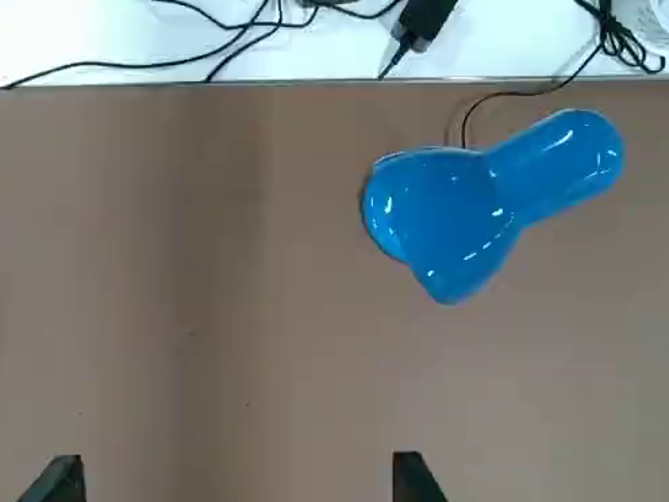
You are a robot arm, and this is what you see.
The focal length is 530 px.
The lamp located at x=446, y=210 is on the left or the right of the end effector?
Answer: right
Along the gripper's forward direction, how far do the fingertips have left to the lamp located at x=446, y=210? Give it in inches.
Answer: 6.3 inches
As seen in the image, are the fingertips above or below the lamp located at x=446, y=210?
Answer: below
